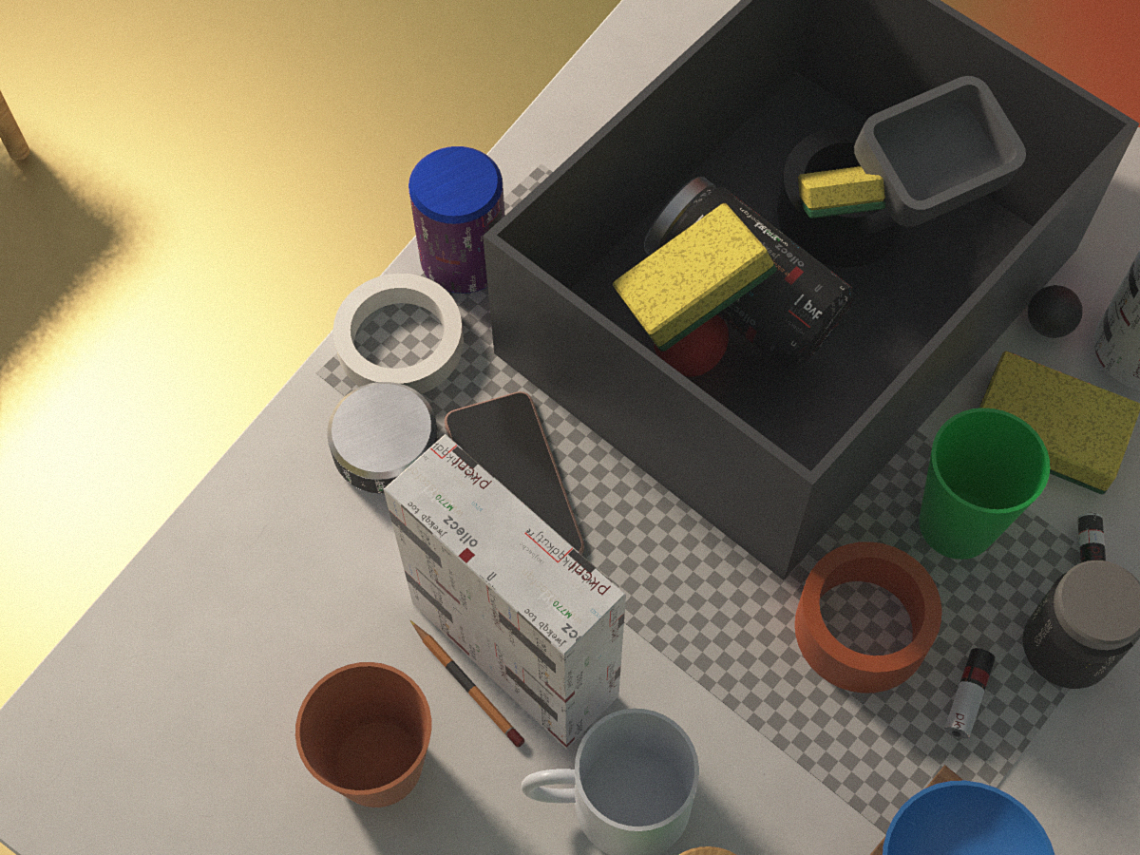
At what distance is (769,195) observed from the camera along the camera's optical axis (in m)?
1.371

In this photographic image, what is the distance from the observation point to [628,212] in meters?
1.323

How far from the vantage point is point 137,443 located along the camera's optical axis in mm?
1966

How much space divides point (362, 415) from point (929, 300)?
1.562 ft

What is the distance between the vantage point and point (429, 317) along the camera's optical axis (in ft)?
4.329

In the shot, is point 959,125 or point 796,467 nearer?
point 796,467

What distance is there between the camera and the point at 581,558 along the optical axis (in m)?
0.999

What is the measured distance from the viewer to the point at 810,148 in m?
1.334

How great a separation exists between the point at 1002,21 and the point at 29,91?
1.372 m

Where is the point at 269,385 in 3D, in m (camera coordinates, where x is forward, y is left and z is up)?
(2.002, 0.377, 0.053)

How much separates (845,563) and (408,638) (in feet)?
1.079

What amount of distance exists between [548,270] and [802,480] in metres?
0.309

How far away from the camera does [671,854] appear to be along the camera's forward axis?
1.118m

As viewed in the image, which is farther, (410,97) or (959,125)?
(410,97)

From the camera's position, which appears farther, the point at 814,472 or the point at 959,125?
the point at 959,125

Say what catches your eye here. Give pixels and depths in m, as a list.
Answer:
- ball (1054, 312): 1.275 m

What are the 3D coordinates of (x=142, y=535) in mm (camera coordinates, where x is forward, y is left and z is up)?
(1909, 511, -129)

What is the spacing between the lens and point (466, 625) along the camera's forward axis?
111.6 cm
